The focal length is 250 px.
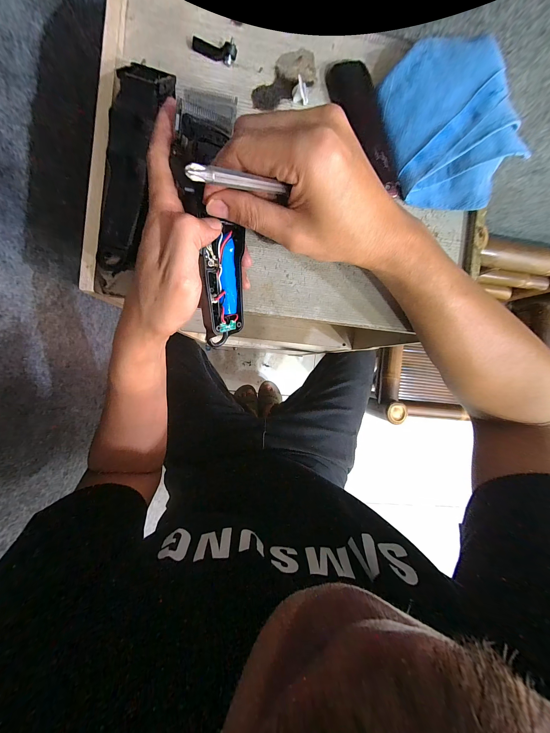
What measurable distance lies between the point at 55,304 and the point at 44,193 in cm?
14.7

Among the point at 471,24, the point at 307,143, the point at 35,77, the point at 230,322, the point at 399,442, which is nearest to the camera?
the point at 307,143

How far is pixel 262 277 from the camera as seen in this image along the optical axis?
25.6cm

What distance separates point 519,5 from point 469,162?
7.00 inches

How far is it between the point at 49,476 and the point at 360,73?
2.177 feet

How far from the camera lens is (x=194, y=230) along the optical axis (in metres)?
0.17

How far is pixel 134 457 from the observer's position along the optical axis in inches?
12.21

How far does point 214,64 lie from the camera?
0.793 feet

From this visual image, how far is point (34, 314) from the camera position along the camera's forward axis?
33.5cm

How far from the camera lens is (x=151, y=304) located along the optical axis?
0.18 meters

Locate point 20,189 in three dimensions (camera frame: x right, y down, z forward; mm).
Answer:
(-314, -218, 303)

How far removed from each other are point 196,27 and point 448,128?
26.2 centimetres

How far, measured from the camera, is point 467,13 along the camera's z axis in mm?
258

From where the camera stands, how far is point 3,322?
0.29 metres

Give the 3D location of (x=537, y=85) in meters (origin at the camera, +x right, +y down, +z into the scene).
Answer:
(0.333, -0.356, 0.311)

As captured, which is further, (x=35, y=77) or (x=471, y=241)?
(x=35, y=77)

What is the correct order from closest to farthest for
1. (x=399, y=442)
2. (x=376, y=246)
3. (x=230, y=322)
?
(x=376, y=246) < (x=230, y=322) < (x=399, y=442)

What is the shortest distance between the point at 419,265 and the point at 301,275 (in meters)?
0.11

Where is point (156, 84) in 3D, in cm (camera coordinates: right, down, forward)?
(-9.6, -23.0, 20.0)

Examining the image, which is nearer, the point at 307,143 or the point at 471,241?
the point at 307,143

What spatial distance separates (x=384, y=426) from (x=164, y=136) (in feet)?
2.75

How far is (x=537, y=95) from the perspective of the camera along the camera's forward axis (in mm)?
319

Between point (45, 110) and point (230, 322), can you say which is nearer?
point (230, 322)
